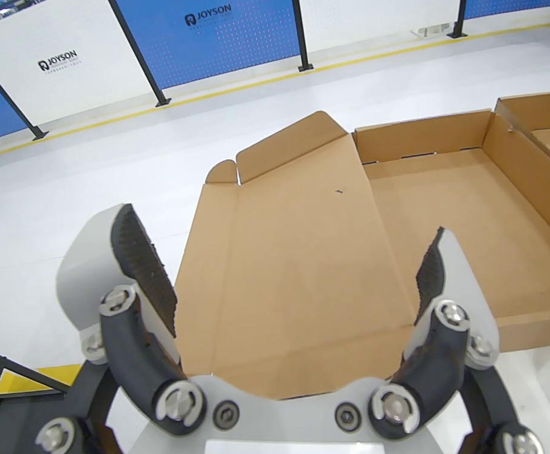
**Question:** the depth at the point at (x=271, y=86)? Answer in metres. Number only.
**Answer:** 2.49

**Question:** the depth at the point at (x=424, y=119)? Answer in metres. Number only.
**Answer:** 0.44

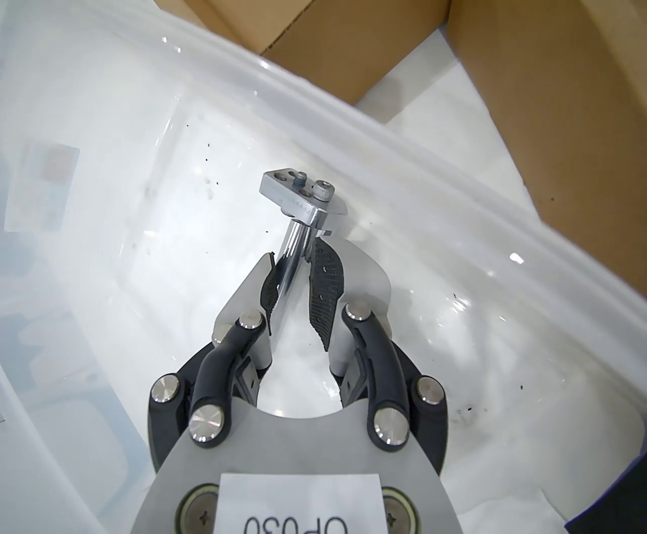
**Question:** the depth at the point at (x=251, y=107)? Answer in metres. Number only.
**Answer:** 0.14

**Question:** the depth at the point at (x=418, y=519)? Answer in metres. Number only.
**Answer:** 0.04

